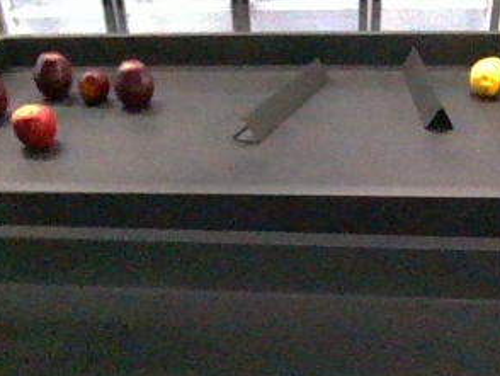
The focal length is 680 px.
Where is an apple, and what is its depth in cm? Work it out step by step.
Pixel: (34, 121)
Edge pixels: (12, 126), (56, 126)
Span in pixels = 56 − 12 = 44 px
Actual span ≈ 7.3 cm
Distance = focal length × actual span / span in pixels = 680 × 7.3 / 44 = 112.8 cm
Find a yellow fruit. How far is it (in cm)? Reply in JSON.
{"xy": [487, 72], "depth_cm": 130.6}
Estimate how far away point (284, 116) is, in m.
1.259
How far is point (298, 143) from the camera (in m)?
1.165
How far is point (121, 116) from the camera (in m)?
1.290
